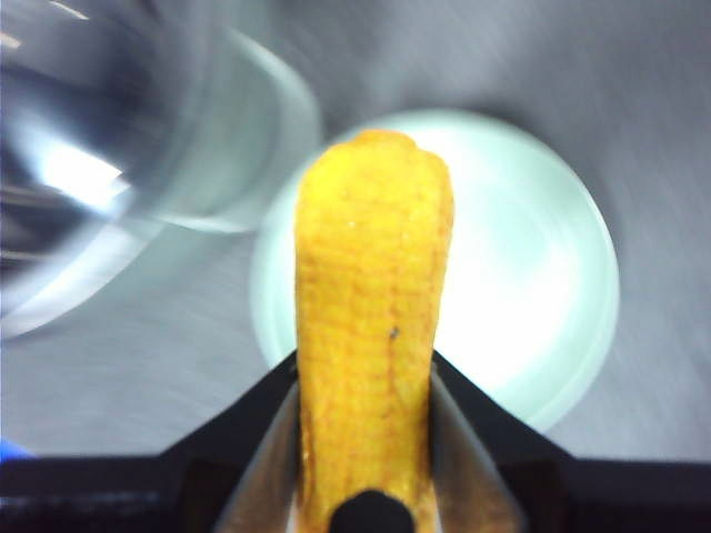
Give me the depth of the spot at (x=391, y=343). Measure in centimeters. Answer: 10.0 centimeters
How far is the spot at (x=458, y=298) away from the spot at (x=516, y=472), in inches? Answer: 9.1 inches
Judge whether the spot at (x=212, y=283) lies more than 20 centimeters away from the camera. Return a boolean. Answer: True
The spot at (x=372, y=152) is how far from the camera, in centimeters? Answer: 10.7 centimeters
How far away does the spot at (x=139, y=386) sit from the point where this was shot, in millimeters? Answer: 314 millimeters
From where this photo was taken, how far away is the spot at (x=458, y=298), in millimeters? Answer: 301 millimeters
